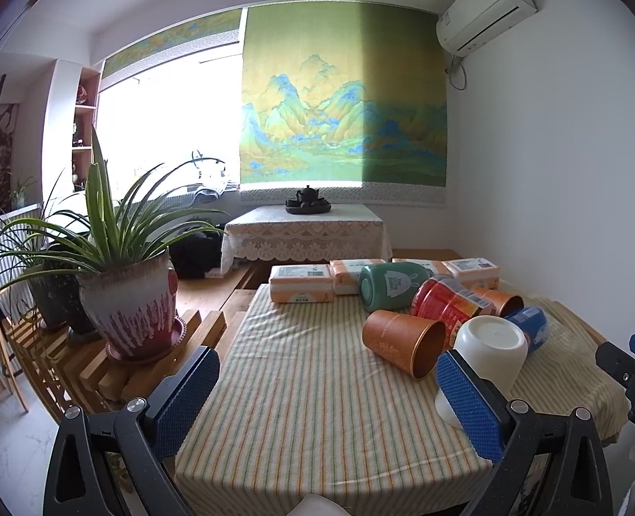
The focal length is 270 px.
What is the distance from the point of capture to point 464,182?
1618 millimetres

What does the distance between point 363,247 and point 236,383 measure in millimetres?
965

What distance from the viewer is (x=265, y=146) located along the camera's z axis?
172.1 cm

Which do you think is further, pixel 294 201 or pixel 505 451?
pixel 294 201

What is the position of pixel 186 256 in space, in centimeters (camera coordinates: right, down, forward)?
(-77.6, -1.2, 143.1)

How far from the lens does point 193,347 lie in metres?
0.37

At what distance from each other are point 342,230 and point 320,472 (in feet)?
3.40

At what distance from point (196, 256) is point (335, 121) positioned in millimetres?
1245

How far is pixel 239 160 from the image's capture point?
1794 mm

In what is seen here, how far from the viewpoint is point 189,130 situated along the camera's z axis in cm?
175.5

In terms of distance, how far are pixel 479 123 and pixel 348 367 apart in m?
1.76

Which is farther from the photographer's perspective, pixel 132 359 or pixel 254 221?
pixel 254 221

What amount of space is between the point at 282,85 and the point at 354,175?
0.84 metres

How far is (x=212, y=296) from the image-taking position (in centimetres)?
122.2

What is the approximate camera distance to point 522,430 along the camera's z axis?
0.147 feet

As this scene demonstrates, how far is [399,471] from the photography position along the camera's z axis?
160mm

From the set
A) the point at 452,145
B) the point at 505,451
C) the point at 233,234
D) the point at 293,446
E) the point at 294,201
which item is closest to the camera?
the point at 505,451

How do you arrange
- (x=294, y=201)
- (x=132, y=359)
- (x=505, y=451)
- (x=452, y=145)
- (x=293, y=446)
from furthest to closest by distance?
(x=452, y=145)
(x=294, y=201)
(x=132, y=359)
(x=293, y=446)
(x=505, y=451)

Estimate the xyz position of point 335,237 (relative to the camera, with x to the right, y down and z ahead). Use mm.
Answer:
(77, -90, 1162)

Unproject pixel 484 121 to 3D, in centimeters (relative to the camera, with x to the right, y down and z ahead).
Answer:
(103.7, -88.1, 125.7)

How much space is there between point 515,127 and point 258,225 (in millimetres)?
1455

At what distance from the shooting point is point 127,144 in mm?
1774

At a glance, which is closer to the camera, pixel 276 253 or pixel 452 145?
pixel 276 253
